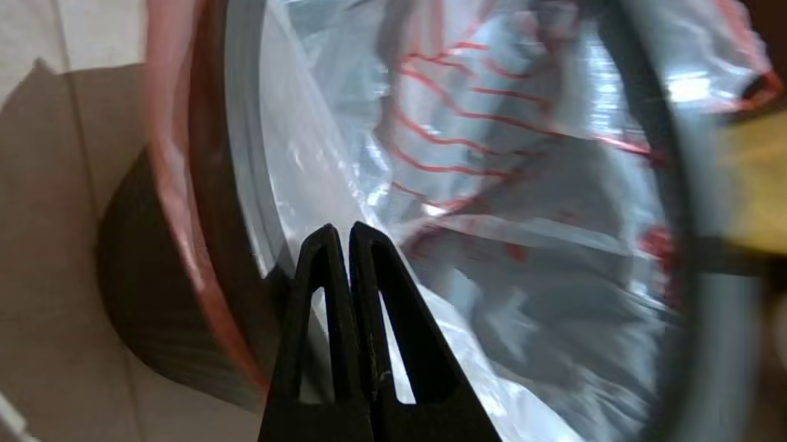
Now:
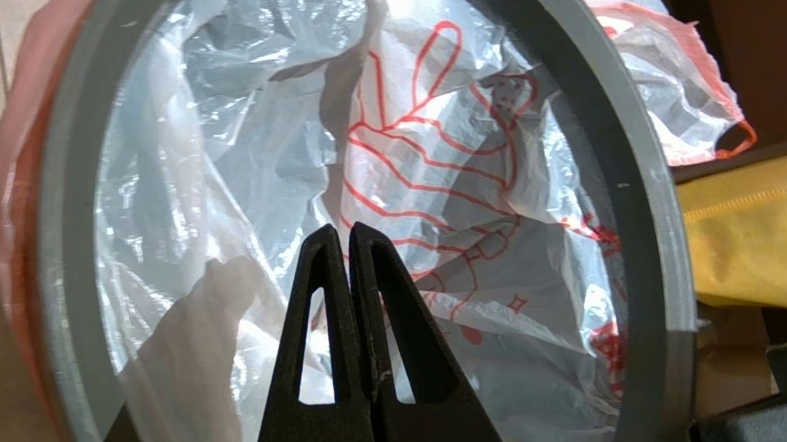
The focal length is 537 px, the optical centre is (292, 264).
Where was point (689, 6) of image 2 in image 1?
out of view
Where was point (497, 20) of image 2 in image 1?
out of view
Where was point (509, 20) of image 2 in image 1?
out of view
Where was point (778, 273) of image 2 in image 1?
out of view
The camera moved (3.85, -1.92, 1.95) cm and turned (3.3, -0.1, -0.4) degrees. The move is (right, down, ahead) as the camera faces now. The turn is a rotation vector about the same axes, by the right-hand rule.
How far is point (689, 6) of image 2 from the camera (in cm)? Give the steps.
Same point in image 1: out of view, so can't triangulate
Estimated depth: about 95.2 cm
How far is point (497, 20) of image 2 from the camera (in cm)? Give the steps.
Same point in image 1: out of view, so can't triangulate
Estimated depth: about 20.8 cm
